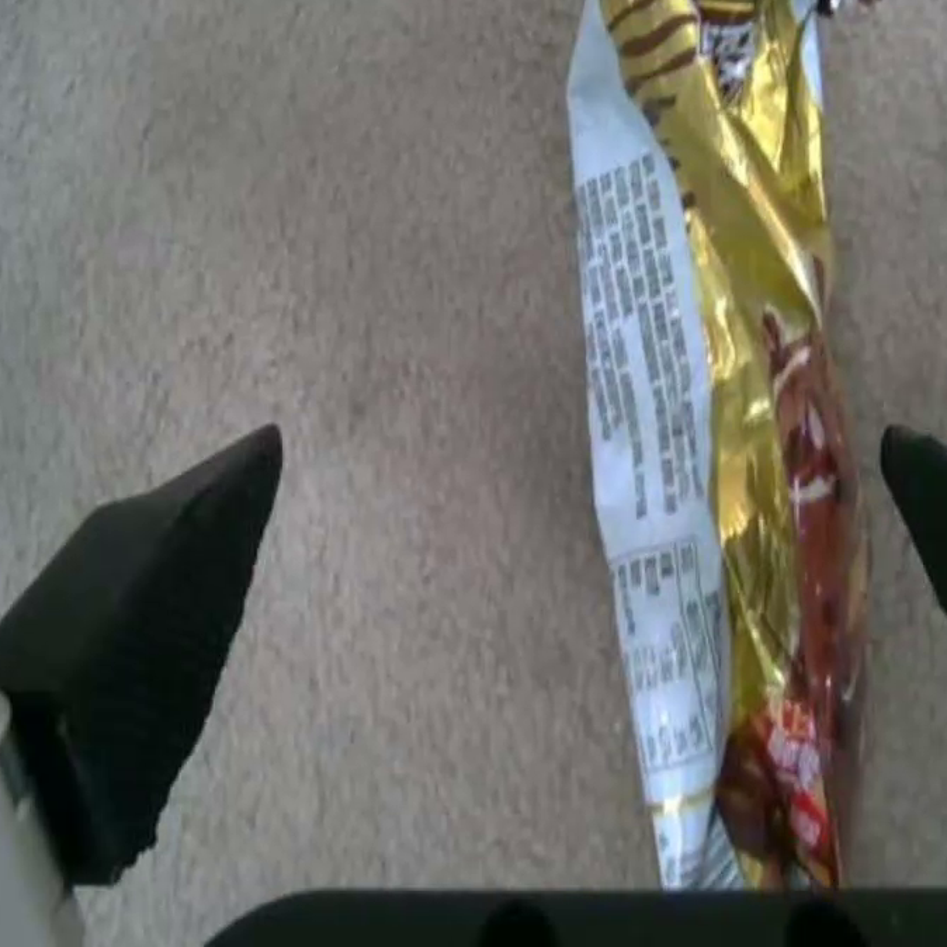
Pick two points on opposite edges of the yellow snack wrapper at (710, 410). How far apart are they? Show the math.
Real span: about 5.1 cm
Edge pixels: (587, 416), (840, 405)
Span in pixels = sqrt((840 - 587)^2 + (416 - 405)^2) = 253 px
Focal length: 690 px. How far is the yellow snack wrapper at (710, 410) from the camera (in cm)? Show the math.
Distance = focal length * real span / span in pixels = 690 * 5.1 / 253 = 13.9 cm
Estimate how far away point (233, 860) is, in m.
0.181
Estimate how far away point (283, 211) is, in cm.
19.0
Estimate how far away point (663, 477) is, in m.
0.143
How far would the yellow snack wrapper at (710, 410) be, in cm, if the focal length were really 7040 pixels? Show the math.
Distance = focal length * real span / span in pixels = 7040 * 5.1 / 253 = 141.9 cm
